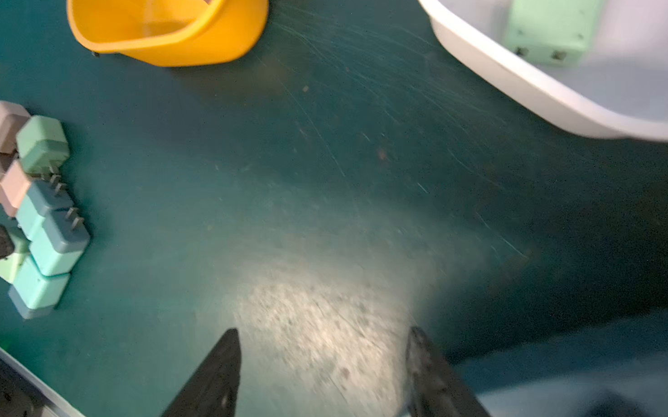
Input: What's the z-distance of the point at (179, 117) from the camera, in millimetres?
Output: 269 millimetres
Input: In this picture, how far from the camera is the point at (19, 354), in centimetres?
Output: 33.3 centimetres
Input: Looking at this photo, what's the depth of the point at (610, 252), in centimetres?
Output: 18.1 centimetres
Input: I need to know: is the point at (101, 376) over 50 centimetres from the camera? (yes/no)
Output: no
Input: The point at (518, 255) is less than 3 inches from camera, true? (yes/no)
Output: no
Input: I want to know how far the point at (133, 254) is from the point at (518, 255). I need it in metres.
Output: 0.316 metres
